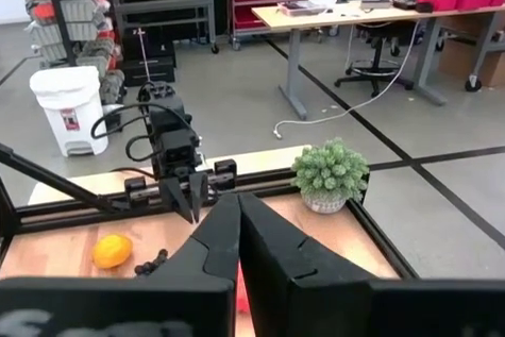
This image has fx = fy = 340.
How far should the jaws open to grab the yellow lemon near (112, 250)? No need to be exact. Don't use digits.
seven centimetres
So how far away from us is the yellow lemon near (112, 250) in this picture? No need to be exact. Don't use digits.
sixty-two centimetres
